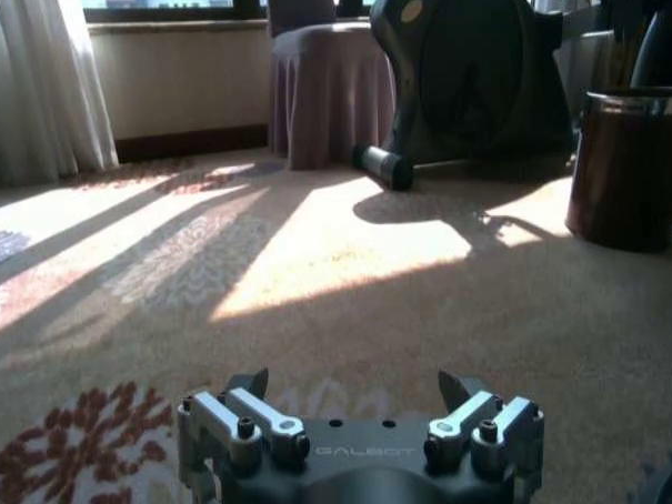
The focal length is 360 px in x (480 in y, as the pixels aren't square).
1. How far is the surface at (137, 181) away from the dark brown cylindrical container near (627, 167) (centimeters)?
163.3 cm
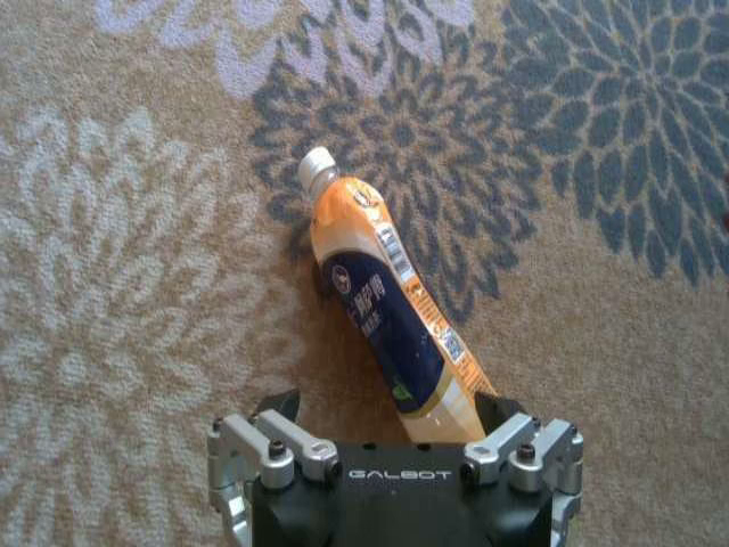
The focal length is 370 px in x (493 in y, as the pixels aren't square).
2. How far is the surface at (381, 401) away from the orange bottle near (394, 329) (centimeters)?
5.9 cm
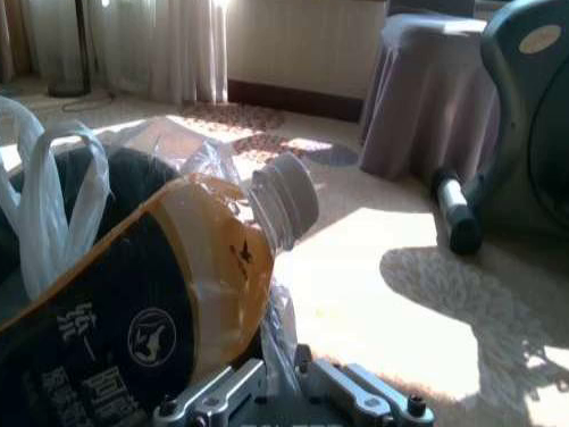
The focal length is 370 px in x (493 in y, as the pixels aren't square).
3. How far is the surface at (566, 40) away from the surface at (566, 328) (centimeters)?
55.8 cm
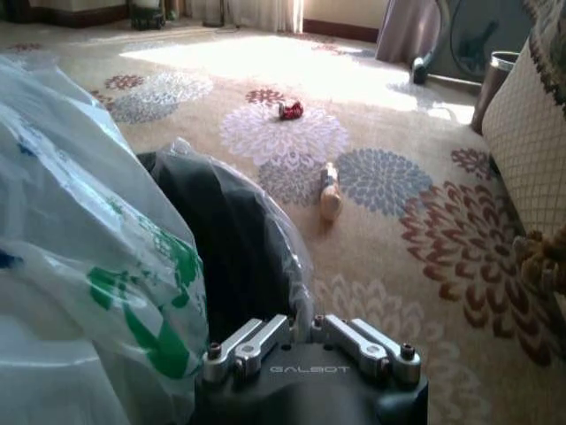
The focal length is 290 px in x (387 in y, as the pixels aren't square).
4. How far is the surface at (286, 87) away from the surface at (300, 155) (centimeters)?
66.9 cm
